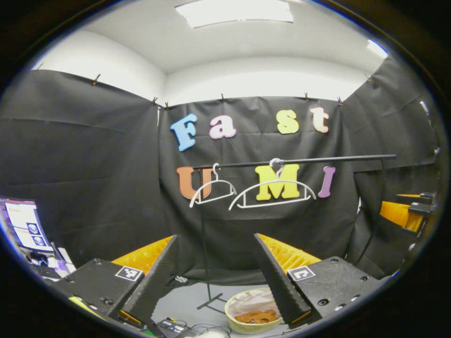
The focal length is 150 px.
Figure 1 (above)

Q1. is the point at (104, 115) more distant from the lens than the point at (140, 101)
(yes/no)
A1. No

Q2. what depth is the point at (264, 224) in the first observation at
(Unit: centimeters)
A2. About 101.6 centimeters

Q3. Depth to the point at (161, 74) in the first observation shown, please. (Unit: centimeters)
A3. About 169.4 centimeters

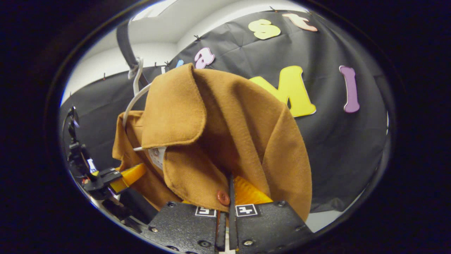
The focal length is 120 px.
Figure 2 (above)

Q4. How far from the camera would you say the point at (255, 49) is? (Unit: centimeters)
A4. About 51.6 centimeters

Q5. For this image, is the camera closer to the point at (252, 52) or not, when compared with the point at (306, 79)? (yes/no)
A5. No

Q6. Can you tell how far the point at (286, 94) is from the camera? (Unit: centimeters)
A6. About 48.3 centimeters

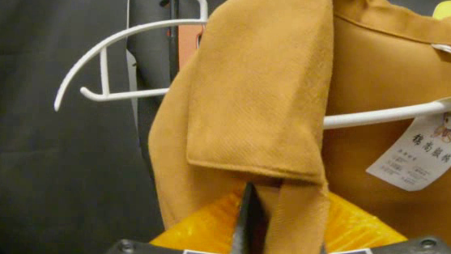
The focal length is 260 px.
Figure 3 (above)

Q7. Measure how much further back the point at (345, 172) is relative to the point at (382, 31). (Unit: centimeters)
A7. About 3.5 centimeters

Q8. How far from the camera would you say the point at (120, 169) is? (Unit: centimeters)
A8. About 85.3 centimeters

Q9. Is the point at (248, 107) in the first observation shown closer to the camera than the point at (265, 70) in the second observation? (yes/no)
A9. No

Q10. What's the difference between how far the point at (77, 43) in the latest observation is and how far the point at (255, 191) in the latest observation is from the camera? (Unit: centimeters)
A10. About 58.8 centimeters

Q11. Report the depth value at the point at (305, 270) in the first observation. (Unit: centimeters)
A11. About 6.2 centimeters

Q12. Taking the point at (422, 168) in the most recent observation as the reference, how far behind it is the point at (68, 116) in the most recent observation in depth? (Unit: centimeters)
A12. About 60.3 centimeters

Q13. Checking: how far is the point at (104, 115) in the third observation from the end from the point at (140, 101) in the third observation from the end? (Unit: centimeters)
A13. About 37.5 centimeters

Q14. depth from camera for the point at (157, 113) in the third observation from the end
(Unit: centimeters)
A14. About 119.8 centimeters

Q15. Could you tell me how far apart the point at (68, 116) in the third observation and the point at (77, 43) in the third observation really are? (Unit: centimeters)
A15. About 26.5 centimeters

